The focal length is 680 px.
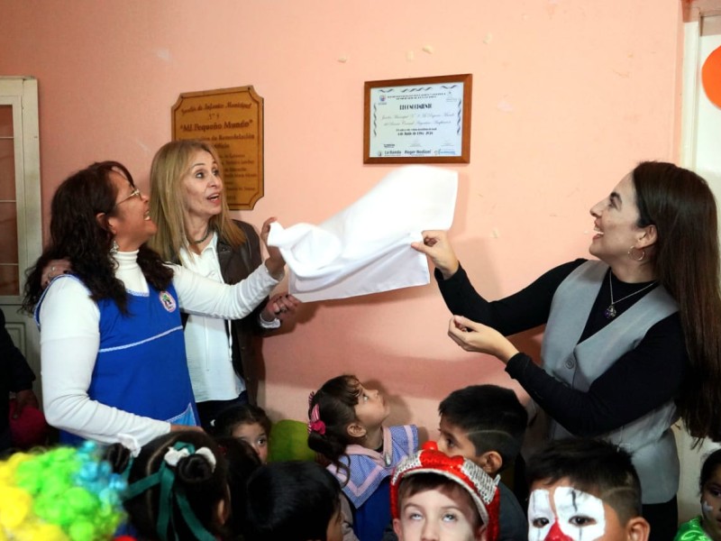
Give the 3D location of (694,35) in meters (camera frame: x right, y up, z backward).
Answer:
(1.02, 0.72, -2.06)

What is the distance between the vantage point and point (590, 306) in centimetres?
175

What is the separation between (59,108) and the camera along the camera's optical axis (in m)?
3.21

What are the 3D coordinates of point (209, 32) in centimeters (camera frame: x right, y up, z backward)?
(-63, 99, -283)

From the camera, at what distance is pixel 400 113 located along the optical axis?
2.45 metres

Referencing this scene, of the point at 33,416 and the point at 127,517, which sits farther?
the point at 33,416

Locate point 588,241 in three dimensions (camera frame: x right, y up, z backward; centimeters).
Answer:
(73, 9, -218)

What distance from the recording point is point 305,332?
2.77 meters

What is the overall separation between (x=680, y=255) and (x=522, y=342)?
2.71 feet

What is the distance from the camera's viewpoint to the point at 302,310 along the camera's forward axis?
2765 mm

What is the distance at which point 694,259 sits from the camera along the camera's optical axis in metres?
1.56

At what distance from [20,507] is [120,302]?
2.60 feet

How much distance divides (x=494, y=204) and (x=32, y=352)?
2.36 m

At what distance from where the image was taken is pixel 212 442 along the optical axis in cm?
148

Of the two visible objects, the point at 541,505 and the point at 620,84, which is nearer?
the point at 541,505

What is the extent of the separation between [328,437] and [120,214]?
0.93 metres

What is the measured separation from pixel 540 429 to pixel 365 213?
3.23 feet

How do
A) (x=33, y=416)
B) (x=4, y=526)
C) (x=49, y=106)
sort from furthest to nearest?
1. (x=49, y=106)
2. (x=33, y=416)
3. (x=4, y=526)

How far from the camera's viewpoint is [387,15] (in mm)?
2450

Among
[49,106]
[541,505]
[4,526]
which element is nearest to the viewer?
[4,526]

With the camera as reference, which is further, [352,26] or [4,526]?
[352,26]

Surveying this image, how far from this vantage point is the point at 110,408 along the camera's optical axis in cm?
173

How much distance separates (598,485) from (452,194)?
900 millimetres
